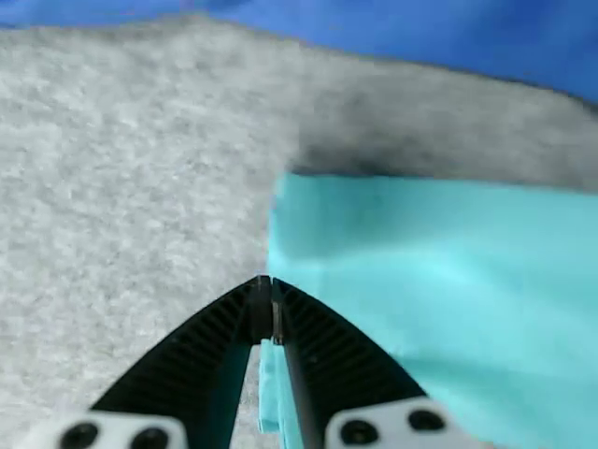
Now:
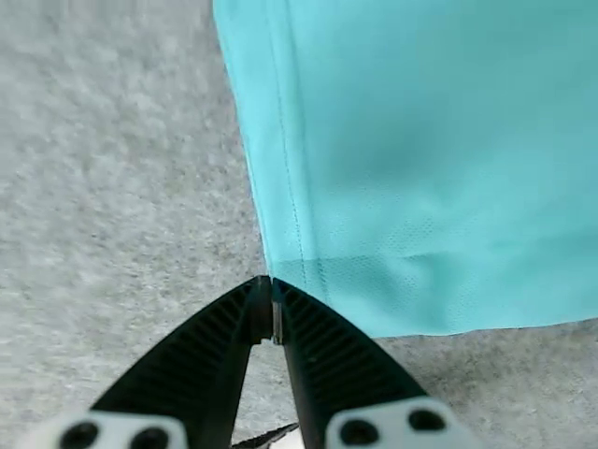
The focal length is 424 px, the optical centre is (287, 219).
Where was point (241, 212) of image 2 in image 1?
hidden
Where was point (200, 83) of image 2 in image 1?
[237, 253]
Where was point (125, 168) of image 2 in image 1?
[148, 303]
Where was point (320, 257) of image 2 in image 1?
hidden
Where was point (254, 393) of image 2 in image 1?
out of view
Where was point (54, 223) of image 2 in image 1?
[67, 333]
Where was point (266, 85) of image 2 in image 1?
[297, 263]
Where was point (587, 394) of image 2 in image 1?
out of view
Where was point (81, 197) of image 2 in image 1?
[99, 318]
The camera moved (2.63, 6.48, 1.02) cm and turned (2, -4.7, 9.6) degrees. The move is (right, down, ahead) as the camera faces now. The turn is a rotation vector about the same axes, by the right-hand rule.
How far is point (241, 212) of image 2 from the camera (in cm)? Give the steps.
Match in image 1: hidden, so can't triangulate
Estimated depth ≈ 17.1 cm
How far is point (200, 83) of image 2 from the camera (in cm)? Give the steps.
Match in image 1: (237, 253)
Lens distortion: small
Corrected for the turn = (237, 253) rotated by (-2, 4.7, -9.6) degrees = (279, 273)
Shift in y = 273 - 83 = 190 px
Pixels from centre = 273 - 219 = 54 px
Depth = (focal length · move down - pixels from centre · move ahead) / shift = (424 · 6.48 - 54 · 1.02) / 190 = (2747.52 - 55.08) / 190 = 2692.44 / 190 = 14.2 cm
